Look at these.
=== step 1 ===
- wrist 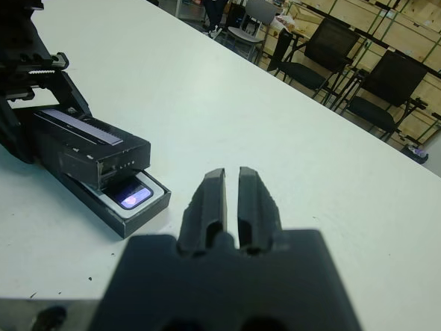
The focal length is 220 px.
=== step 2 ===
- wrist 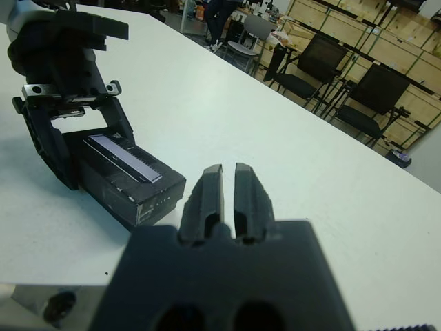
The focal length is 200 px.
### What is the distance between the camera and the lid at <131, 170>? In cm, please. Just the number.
17.8

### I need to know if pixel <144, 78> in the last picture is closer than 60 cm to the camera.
Yes

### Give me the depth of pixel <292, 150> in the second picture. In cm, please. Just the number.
39.2

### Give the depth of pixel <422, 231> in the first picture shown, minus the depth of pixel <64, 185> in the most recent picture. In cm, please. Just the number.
11.5

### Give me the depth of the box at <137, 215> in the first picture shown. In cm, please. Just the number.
17.0

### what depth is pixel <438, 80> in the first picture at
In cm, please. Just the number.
199.0

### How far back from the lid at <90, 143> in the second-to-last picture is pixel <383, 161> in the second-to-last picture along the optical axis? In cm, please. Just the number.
27.6

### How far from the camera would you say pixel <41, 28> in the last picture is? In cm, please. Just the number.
15.2

